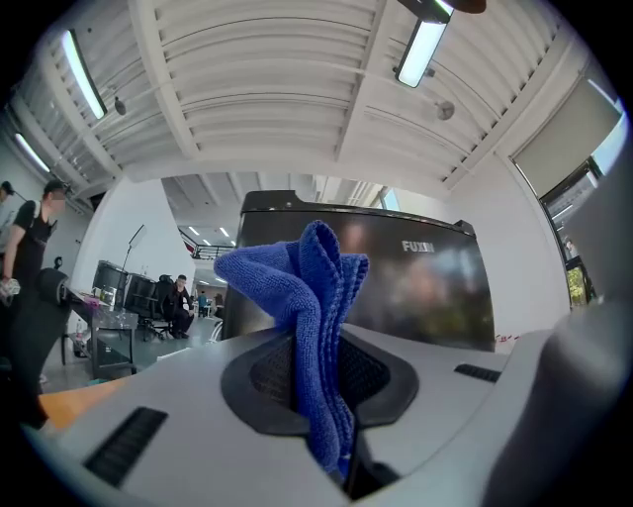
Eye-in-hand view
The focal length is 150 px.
Could you estimate how far pixel (320, 337) is from the camera?
Answer: roughly 0.3 feet
i need the depth for pixel (205, 278)
Answer: roughly 18.1 feet
Which sits closer to the camera, pixel (231, 131) or pixel (356, 191), in this frame?
Answer: pixel (231, 131)
